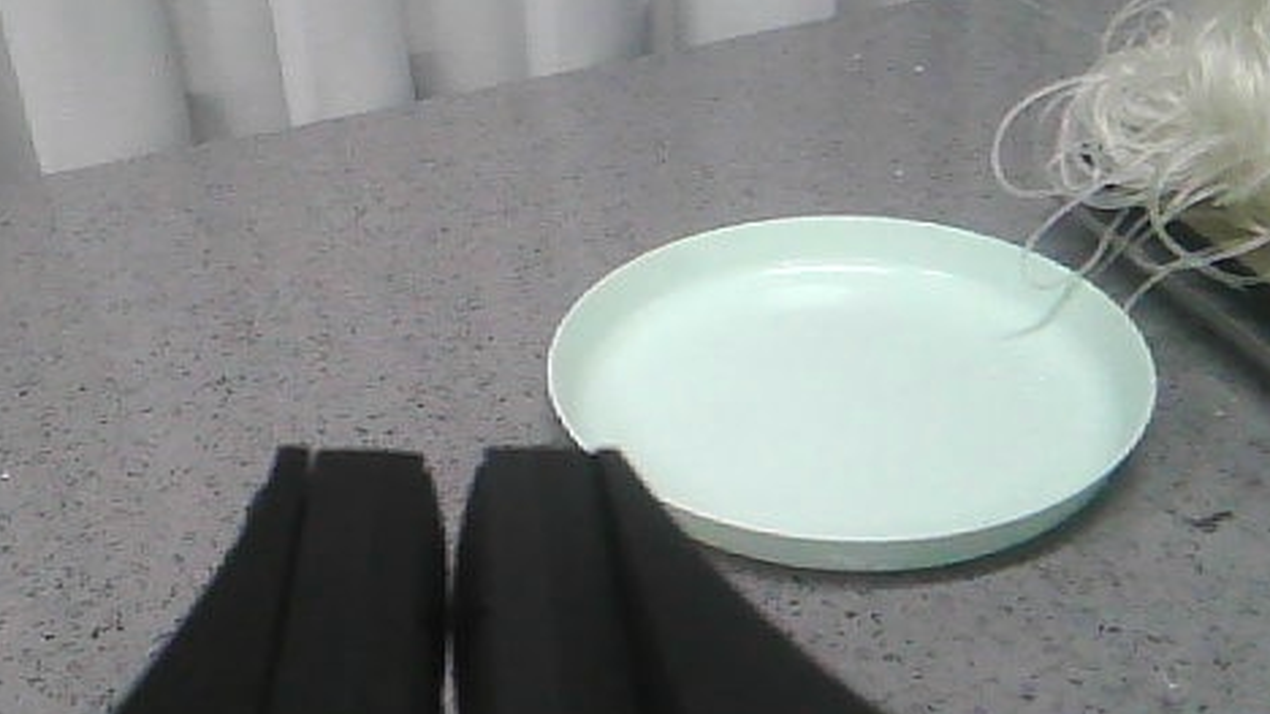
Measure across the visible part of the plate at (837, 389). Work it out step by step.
True size ≈ 17.8 cm
Edges: (552, 393), (1154, 393)
Apparent size = 1154 - 552 = 602 px
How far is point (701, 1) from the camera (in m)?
0.770
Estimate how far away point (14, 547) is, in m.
0.432
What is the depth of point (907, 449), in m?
0.408
